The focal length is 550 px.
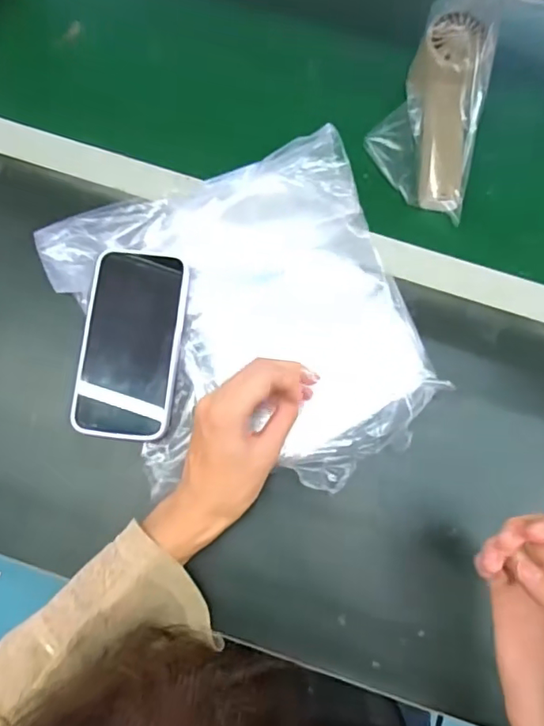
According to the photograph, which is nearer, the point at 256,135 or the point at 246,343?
the point at 246,343

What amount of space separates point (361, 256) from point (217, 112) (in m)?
0.215

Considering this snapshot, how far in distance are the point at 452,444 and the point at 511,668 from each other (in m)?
0.167

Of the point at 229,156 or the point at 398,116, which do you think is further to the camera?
the point at 229,156

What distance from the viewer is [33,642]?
0.353 meters

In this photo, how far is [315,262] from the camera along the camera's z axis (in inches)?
17.86

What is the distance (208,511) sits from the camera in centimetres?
37.1

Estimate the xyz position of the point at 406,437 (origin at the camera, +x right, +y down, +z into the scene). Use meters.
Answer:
(0.101, 0.056, 0.416)

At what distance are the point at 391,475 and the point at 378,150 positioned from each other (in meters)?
0.276

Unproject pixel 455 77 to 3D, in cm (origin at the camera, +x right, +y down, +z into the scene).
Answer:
(14.8, -23.1, 44.8)

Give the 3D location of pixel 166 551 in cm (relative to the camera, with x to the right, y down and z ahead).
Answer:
(-7.0, 12.6, 36.9)

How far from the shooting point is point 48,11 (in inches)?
20.16

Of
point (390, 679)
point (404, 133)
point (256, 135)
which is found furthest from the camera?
point (256, 135)

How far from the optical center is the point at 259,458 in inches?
14.97

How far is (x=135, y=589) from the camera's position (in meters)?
0.364

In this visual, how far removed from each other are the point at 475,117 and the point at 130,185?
29.1 centimetres

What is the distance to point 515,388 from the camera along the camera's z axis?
1.475ft

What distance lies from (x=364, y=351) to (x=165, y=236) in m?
0.187

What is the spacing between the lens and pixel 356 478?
17.53 inches

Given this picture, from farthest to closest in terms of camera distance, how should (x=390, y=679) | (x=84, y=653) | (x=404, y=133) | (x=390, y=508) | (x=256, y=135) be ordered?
(x=256, y=135) > (x=404, y=133) > (x=390, y=508) > (x=390, y=679) > (x=84, y=653)

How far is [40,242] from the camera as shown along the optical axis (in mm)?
435

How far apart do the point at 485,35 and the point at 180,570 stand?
46.6 centimetres

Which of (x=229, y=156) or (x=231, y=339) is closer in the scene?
(x=231, y=339)
